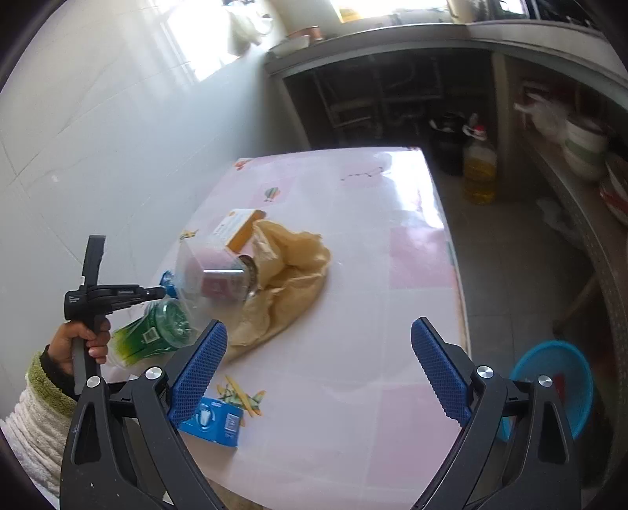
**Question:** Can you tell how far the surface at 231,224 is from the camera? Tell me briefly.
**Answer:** The camera sees the surface at 231,224 at a depth of 40.6 cm.

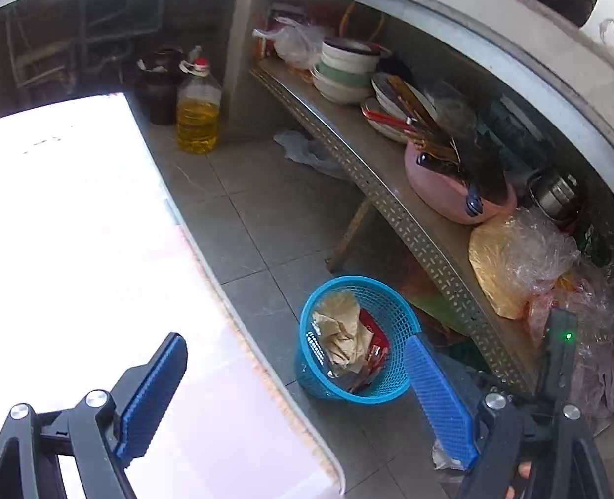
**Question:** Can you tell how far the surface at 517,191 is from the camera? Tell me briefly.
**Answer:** The camera sees the surface at 517,191 at a depth of 61.4 cm.

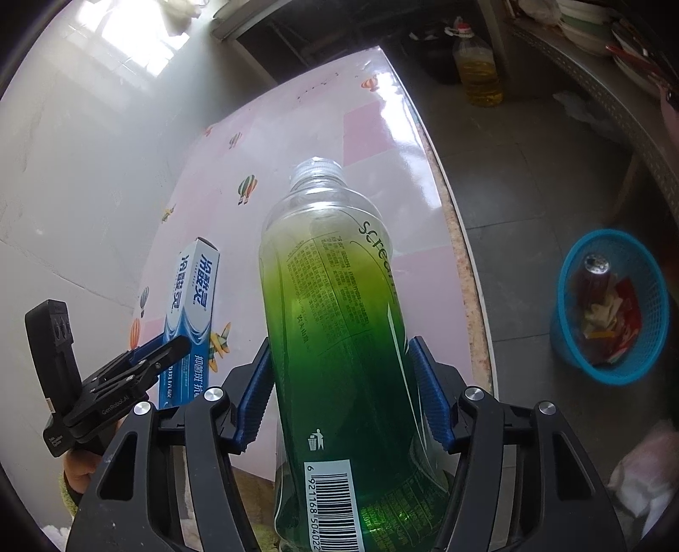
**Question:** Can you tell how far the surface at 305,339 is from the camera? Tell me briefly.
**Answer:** The camera sees the surface at 305,339 at a depth of 8.7 cm.

